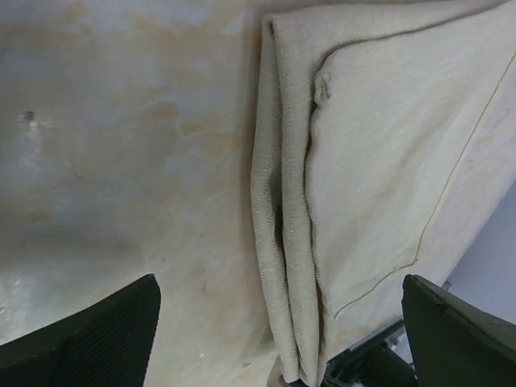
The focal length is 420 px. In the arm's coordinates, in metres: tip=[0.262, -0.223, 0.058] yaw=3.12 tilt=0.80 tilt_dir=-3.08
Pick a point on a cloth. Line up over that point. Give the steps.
Cloth: at (383, 72)
Spot straight below the gripper: (205, 225)
Offset right in the picture ≈ 0.101 m
Offset up in the picture ≈ 0.033 m
Picture right, in the arm's axes = (cos(yaw), sin(yaw)) = (cos(3.12), sin(3.12)) = (-1.000, 0.022)
Picture up, in the arm's axes = (-sin(yaw), cos(yaw)) = (-0.022, -1.000)
Move = offset right × picture right + offset up × picture up = 0.101 × (-1.000, 0.022) + 0.033 × (-0.022, -1.000) = (-0.102, -0.031) m
New position = tip + move = (0.262, -0.223) + (-0.102, -0.031) = (0.160, -0.254) m
Length of the move = √((-0.102)² + (-0.031)²) = 0.107 m
Lined up before moving (within 0.02 m)? 0.107 ≥ 0.02, so no
